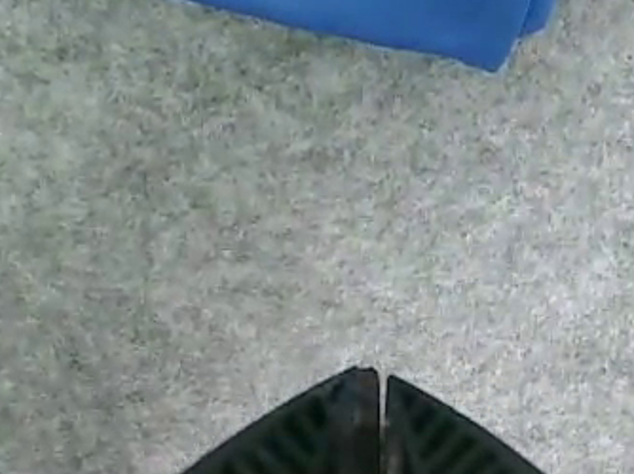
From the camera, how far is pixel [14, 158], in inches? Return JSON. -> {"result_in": 8}
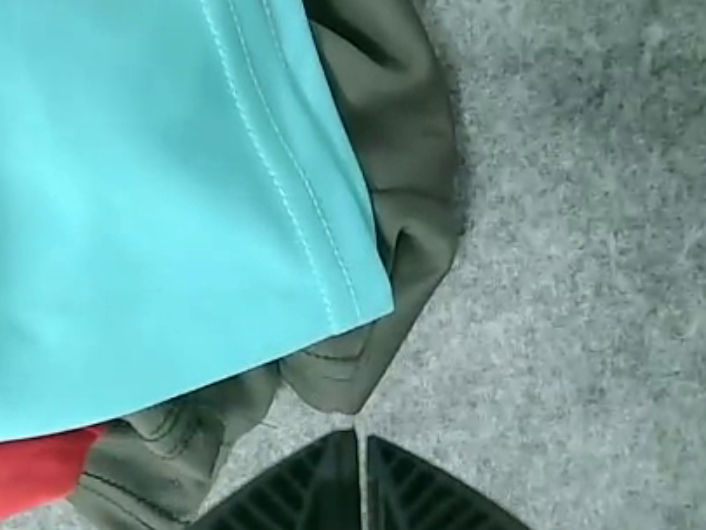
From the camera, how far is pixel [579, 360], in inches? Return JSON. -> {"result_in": 9}
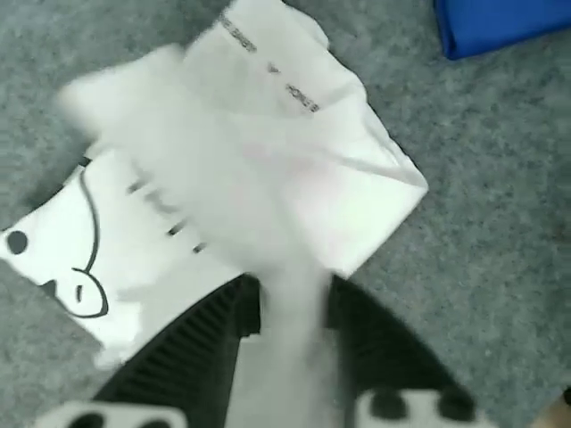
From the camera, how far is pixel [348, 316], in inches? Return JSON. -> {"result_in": 4}
